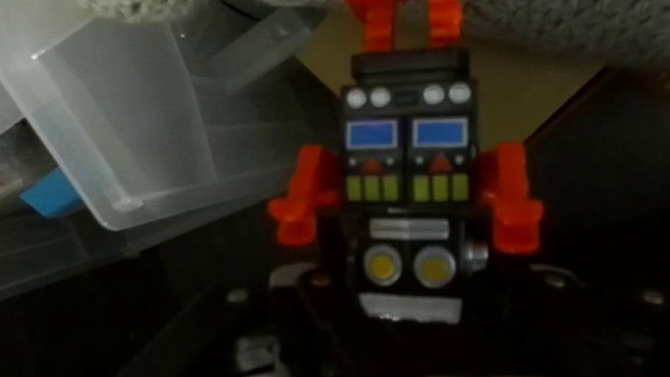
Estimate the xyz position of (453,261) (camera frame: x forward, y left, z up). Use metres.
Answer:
(0.130, -0.028, -0.017)

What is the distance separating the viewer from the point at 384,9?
0.146 metres

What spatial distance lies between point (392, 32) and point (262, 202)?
0.404m

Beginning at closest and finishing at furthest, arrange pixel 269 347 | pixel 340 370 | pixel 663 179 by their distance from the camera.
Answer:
1. pixel 340 370
2. pixel 269 347
3. pixel 663 179

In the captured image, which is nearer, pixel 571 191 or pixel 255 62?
pixel 255 62

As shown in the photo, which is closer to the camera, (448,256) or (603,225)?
(448,256)

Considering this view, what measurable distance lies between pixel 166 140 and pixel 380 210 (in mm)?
138

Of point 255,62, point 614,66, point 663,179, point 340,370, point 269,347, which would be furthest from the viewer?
point 663,179

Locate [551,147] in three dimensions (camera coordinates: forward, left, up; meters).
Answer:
(0.418, -0.163, 0.031)

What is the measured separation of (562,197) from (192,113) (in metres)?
0.297

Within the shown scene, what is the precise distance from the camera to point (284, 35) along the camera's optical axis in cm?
26.1

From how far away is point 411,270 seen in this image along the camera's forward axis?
0.435 ft

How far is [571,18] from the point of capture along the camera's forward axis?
0.177 m

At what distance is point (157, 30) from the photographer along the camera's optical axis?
9.84 inches

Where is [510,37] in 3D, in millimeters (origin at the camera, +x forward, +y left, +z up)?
(194, -61, 53)

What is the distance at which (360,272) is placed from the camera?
13.5 cm

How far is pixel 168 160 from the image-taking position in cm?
23.1

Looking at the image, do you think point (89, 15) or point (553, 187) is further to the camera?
point (553, 187)

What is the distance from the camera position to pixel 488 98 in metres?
0.228

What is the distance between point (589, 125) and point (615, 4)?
0.852ft

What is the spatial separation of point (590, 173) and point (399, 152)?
336 millimetres

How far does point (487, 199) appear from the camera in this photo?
12.1 cm

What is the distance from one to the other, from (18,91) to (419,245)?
0.150 meters
